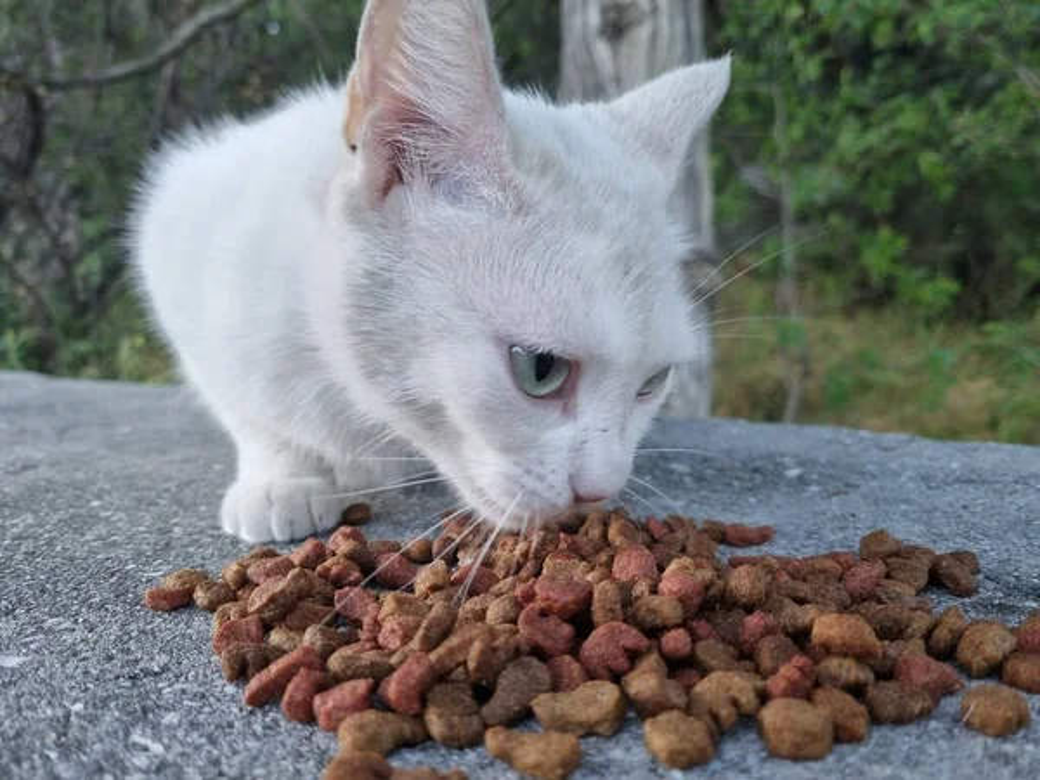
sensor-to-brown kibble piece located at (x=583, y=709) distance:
23.8 cm
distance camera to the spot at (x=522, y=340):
27.1 cm
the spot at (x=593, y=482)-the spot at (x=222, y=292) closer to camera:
the spot at (x=593, y=482)
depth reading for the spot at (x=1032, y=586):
29.0 cm
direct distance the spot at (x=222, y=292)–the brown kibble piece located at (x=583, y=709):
12.9 cm
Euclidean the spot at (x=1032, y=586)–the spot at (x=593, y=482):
9.2 cm
